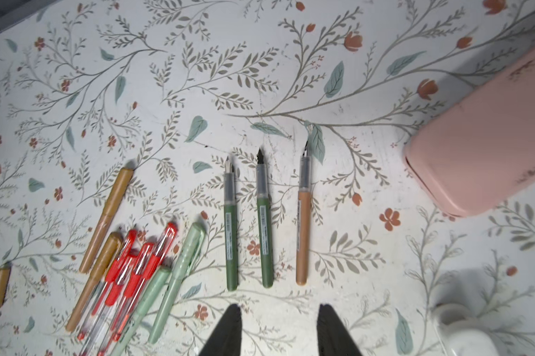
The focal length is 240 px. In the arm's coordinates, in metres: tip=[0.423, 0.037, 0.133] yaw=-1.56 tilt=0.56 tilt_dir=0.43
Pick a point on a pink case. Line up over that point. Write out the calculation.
Pink case: pixel (521, 124)
Where the gripper would land: (318, 250)
Offset right in the image ~ 0.136 m
Offset up in the image ~ 0.092 m
Image right, in the arm's axes = (cos(yaw), sin(yaw)) = (cos(-1.56), sin(-1.56)) = (0.011, -1.000)
Image up, in the arm's axes = (-sin(yaw), cos(yaw)) = (1.000, 0.011)
Move = offset right * image right + offset up * image up = 0.136 * (0.011, -1.000) + 0.092 * (1.000, 0.011) = (0.093, -0.135) m
New position = tip + move = (0.423, 0.037) + (0.093, -0.135) = (0.516, -0.098) m
Length of the move = sqrt(0.093**2 + (-0.135)**2) = 0.164 m
Lined up to begin with (within 0.02 m)? 0.164 >= 0.02, so no
